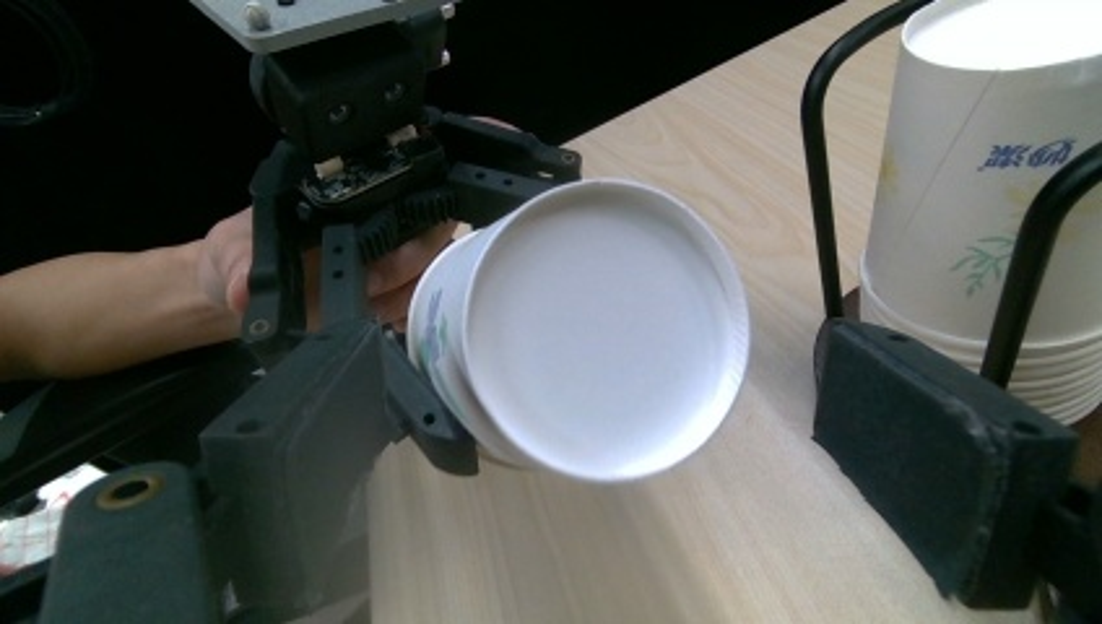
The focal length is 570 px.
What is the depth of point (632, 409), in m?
0.100
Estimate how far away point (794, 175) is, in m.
0.335
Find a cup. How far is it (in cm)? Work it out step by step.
Position in the image: (580, 334)
Edges: (502, 218), (686, 457)
Size in pixels = √((686 - 502)² + (457 - 218)²) = 302 px
Actual size ≈ 5.1 cm
Distance from the camera = focal length · actual size / size in pixels = 570 · 5.1 / 302 = 9.6 cm
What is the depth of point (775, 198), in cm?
32.6
